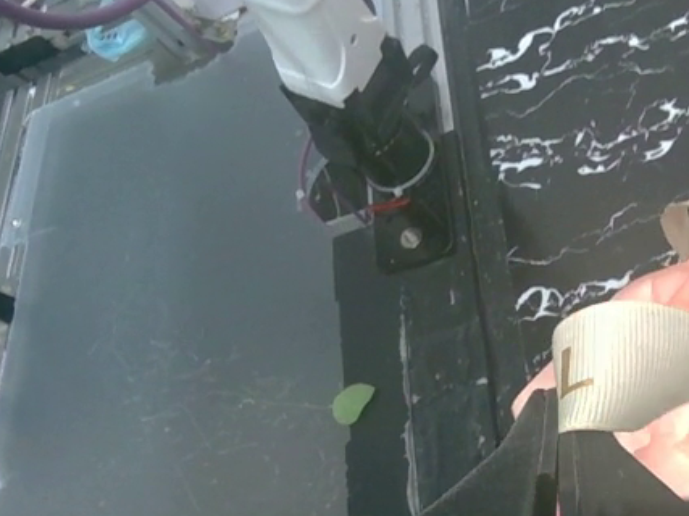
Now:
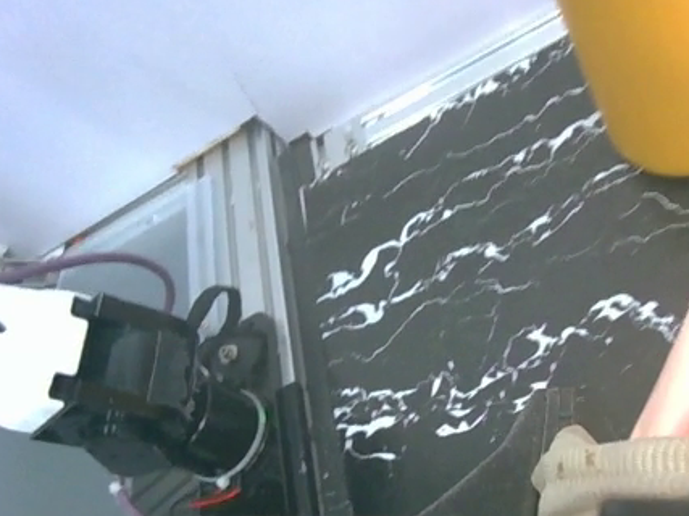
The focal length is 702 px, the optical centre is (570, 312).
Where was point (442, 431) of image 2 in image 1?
[582, 171]
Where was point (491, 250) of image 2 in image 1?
[633, 41]
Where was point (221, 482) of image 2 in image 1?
[397, 192]
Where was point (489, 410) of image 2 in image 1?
[623, 158]
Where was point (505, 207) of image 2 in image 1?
[649, 8]
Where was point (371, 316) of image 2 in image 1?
[525, 84]
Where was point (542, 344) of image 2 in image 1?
[672, 114]
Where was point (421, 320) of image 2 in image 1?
[569, 89]
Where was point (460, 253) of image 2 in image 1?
[607, 42]
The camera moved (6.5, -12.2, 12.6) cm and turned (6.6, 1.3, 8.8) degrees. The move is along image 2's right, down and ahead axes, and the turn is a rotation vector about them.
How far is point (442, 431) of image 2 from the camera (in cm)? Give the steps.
Match in image 1: (582, 171)
Lens distortion: small
Corrected for the turn = (582, 171) rotated by (-6.6, -1.3, -8.8) degrees = (551, 254)
Disparity in y = 254 - 431 = -177 px
Pixels from centre = 254 - 312 = -58 px
Depth = (focal length * move down - pixels from centre * move ahead) / disparity = (702 * (-12.2) - (-58) * 12.6) / (-177) = (-8564.4 - (-730.8)) / (-177) = -7833.6 / (-177) = 44.3 cm
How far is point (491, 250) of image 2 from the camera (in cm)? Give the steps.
Match in image 1: (633, 41)
Lens distortion: small
Corrected for the turn = (633, 41) rotated by (-6.6, -1.3, -8.8) degrees = (580, 125)
Disparity in y = 125 - 250 = -125 px
Pixels from centre = 125 - 312 = -187 px
Depth = (focal length * move down - pixels from centre * move ahead) / disparity = (702 * (-12.2) - (-187) * 12.6) / (-125) = (-8564.4 - (-2356.2)) / (-125) = -6208.2 / (-125) = 49.7 cm
